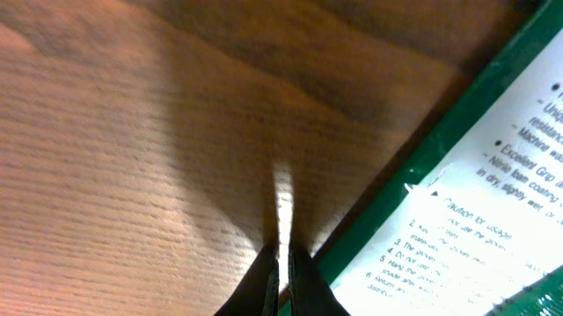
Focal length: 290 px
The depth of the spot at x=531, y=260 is 0.088 meters.
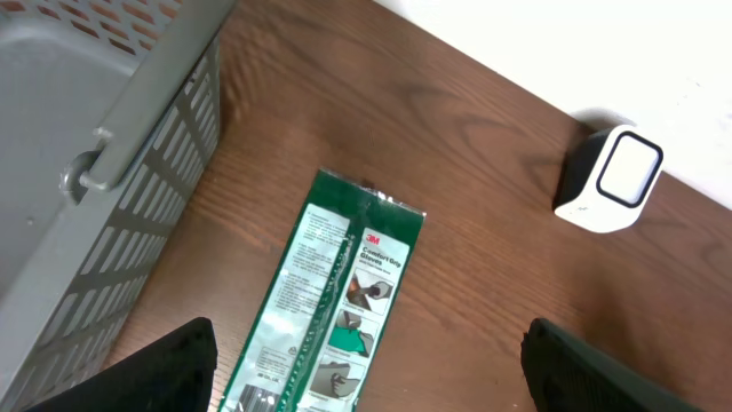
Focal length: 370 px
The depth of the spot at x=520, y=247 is 0.493 meters.
